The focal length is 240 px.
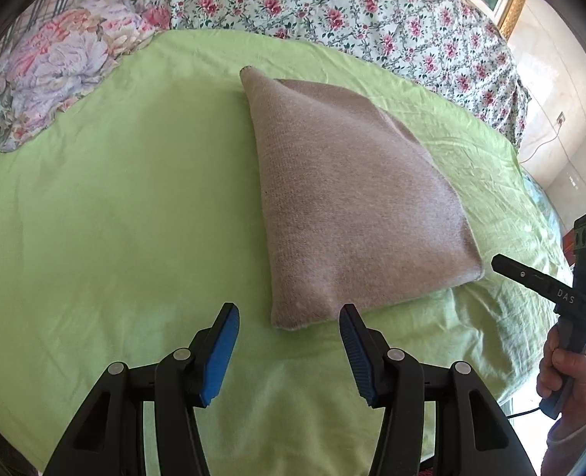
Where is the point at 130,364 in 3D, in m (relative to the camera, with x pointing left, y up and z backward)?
(0.101, -0.078, -0.106)

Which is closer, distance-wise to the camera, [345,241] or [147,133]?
[345,241]

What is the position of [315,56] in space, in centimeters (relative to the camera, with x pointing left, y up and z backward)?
(-4.9, 39.4, -40.4)

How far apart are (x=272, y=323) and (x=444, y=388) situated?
9.6 cm

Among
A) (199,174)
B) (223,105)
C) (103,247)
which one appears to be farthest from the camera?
(223,105)

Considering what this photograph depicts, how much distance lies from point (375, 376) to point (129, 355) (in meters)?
0.140

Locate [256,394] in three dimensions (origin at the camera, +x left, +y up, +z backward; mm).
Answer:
(21, -90, -115)

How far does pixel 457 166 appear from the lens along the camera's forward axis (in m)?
0.382

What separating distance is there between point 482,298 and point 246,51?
0.557m

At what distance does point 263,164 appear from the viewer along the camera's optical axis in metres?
0.166

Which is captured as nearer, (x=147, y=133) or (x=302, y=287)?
(x=302, y=287)

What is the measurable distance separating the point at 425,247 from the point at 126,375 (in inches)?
8.36

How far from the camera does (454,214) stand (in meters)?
0.218

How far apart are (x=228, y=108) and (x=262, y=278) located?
0.231m

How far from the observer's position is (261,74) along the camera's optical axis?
9.62 inches

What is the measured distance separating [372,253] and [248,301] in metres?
0.088

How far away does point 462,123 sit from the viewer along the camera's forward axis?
19.17 inches

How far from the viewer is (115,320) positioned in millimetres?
118

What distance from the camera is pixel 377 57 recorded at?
1.468 feet

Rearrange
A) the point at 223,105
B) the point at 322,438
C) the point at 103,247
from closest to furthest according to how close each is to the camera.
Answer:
1. the point at 322,438
2. the point at 103,247
3. the point at 223,105

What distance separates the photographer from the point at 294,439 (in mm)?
103

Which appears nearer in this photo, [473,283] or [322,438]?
[322,438]

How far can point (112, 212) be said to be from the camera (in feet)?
0.523
